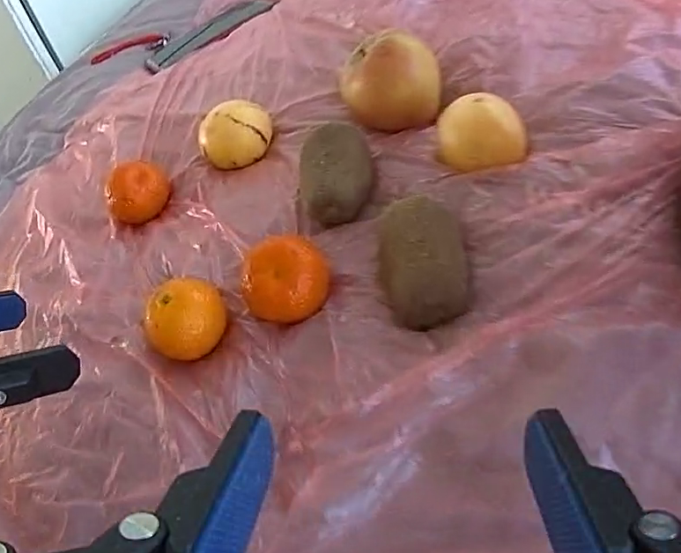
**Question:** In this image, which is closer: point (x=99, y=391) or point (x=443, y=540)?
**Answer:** Between point (x=99, y=391) and point (x=443, y=540), the lens is nearest to point (x=443, y=540).

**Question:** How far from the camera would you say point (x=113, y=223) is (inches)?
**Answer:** The distance between the camera and point (x=113, y=223) comes out to 14.8 inches.

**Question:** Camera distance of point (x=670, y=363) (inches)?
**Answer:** The distance between the camera and point (x=670, y=363) comes out to 7.4 inches.

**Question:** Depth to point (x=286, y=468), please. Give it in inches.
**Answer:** The photo places point (x=286, y=468) at a depth of 8.6 inches.

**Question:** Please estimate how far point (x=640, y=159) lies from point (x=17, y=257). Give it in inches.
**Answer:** In the real scene, point (x=640, y=159) and point (x=17, y=257) are separated by 17.8 inches, point to point.

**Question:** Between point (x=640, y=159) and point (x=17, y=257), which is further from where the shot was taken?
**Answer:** Checking point (x=17, y=257) against point (x=640, y=159), the farther from the camera turns out to be point (x=17, y=257).

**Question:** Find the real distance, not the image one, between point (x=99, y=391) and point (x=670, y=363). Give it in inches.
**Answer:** Measured point to point, point (x=99, y=391) and point (x=670, y=363) are 11.1 inches apart.

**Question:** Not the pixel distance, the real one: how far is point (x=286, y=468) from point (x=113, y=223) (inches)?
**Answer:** The direct distance between point (x=286, y=468) and point (x=113, y=223) works out to 9.7 inches.

